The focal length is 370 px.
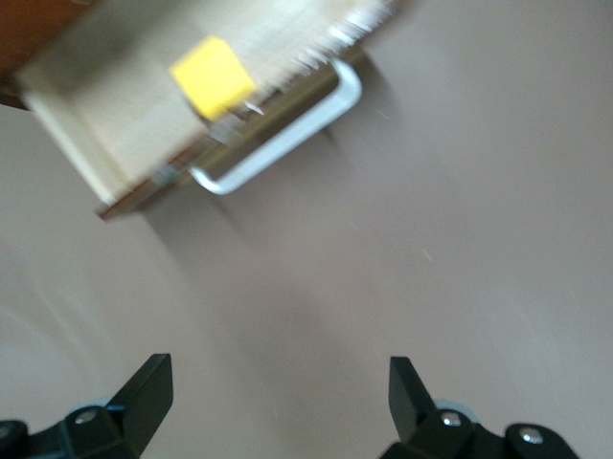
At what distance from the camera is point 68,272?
523 millimetres

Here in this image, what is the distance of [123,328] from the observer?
1.732 ft

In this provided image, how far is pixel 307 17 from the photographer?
34.4cm

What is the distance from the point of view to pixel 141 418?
121 mm

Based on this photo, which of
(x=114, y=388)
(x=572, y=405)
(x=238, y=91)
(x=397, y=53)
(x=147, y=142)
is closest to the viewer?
(x=238, y=91)

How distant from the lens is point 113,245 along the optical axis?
0.51 metres

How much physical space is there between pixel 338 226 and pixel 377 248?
0.06 metres

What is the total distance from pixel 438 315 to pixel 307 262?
18.8 centimetres

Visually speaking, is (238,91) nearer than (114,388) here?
Yes

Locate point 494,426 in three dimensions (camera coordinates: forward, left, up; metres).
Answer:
(0.508, -0.257, -0.272)

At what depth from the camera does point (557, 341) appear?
487mm

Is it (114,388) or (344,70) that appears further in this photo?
(114,388)

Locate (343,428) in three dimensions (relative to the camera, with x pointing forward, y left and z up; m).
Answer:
(0.524, -0.049, -0.282)

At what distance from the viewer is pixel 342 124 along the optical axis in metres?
0.47

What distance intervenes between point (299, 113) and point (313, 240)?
0.16m

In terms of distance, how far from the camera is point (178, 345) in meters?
0.53

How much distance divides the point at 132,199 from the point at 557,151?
0.49 metres

